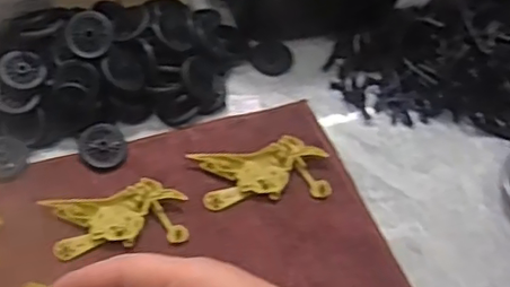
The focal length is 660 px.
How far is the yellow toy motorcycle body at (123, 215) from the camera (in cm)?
49.6
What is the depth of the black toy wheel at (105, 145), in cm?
52.6
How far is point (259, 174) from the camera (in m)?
0.512
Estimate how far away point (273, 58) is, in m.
0.587
